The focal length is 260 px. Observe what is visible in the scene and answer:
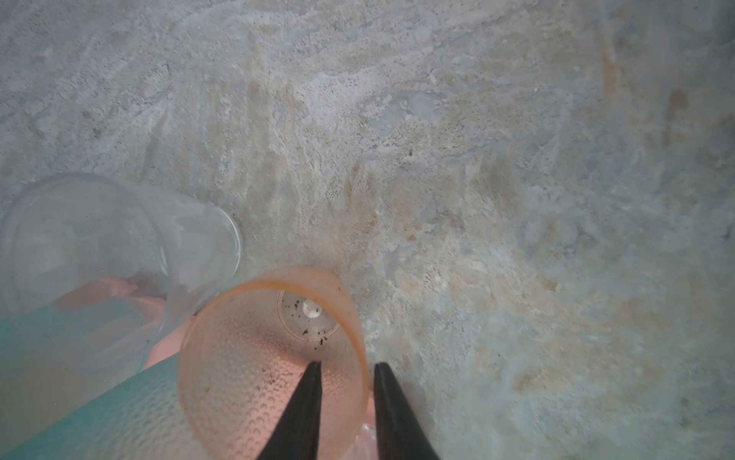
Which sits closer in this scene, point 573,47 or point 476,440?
point 573,47

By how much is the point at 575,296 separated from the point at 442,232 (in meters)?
0.093

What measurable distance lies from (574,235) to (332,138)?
0.537 feet

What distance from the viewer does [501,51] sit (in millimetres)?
157

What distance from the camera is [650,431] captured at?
0.550 feet

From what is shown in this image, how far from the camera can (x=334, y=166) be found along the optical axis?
0.552 ft

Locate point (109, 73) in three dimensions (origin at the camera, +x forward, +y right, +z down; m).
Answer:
(0.173, -0.160, -0.098)

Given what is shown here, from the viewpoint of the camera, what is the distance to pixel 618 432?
0.555ft

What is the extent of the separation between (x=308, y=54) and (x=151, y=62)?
10.5 centimetres

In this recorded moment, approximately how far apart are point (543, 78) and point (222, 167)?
8.21 inches

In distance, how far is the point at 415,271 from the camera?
17.0cm

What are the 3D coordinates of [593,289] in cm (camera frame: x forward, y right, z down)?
(16.4, 15.6, 3.6)

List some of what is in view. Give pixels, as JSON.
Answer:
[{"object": "peach glass", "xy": [270, 358]}]

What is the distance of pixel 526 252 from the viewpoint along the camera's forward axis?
165 mm

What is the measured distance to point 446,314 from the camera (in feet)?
0.560

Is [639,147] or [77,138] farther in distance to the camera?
[77,138]

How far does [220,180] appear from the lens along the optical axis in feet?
0.570
